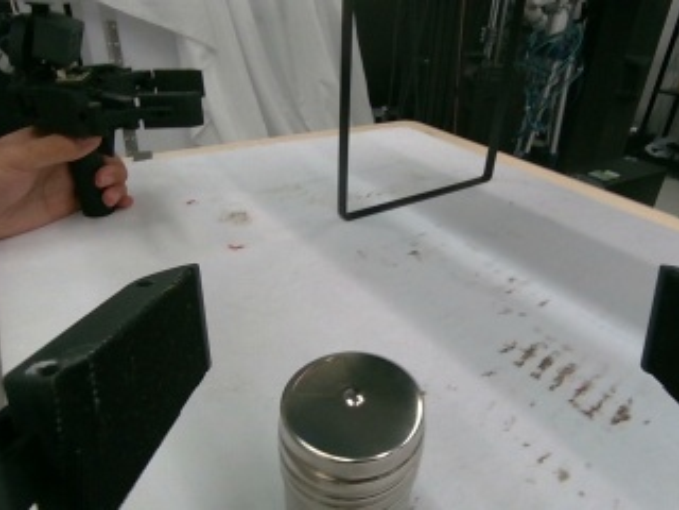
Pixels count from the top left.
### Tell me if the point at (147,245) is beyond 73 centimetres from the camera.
no

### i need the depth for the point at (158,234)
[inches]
14.7 inches

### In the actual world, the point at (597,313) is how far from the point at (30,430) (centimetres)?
31.4 centimetres

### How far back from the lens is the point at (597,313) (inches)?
11.5 inches

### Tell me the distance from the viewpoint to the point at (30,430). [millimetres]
58 millimetres

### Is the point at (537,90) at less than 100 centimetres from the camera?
no

